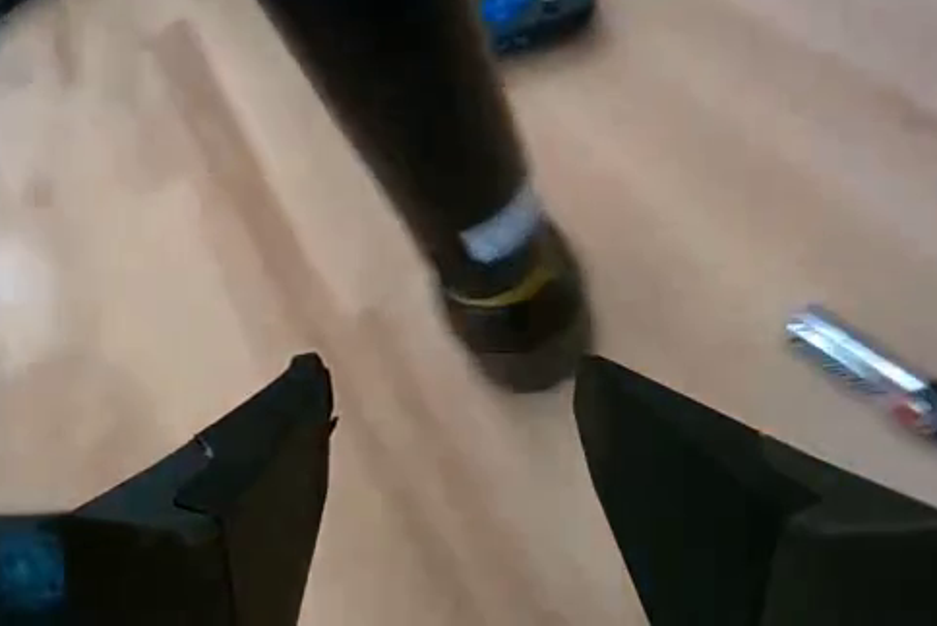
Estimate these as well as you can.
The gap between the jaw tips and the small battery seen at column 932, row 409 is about 15 cm.
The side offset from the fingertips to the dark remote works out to 5 cm right.
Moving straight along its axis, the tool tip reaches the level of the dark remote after 22 cm.
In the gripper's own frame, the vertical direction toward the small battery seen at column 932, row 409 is down.
